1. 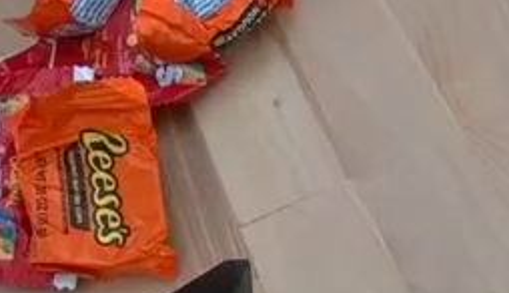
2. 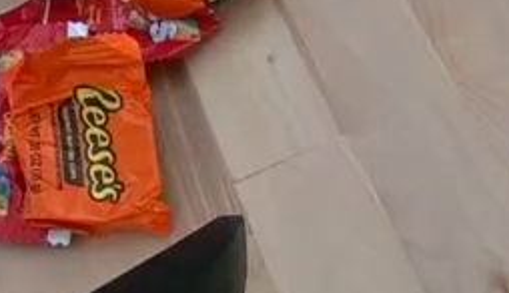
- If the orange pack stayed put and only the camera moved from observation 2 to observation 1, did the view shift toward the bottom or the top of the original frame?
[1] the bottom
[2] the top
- 2
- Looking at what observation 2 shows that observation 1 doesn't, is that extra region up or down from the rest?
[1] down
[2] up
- 1
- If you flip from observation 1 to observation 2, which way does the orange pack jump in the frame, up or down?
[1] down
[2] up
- 2
